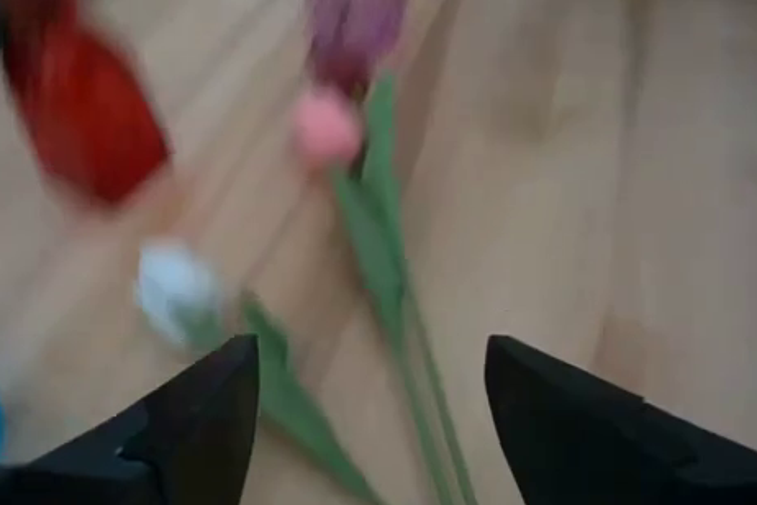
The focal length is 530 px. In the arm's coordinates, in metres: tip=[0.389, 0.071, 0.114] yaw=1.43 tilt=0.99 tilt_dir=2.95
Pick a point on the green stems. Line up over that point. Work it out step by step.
Green stems: at (376, 282)
Spot straight below the gripper: (335, 501)
Offset right in the image: about 0.020 m
Offset up in the image: about 0.097 m
Image right, in the arm's axes = (cos(yaw), sin(yaw)) = (cos(1.43), sin(1.43)) = (0.140, 0.990)
Image up, in the arm's axes = (-sin(yaw), cos(yaw)) = (-0.990, 0.140)
Move = offset right * image right + offset up * image up = 0.020 * (0.140, 0.990) + 0.097 * (-0.990, 0.140) = (-0.093, 0.033) m
Target = tip + move = (0.389, 0.071) + (-0.093, 0.033) = (0.296, 0.104) m
Distance to move = sqrt((-0.093)^2 + 0.033^2) = 0.099 m
Lined up before the move (within 0.02 m)? 0.099 >= 0.02, so no
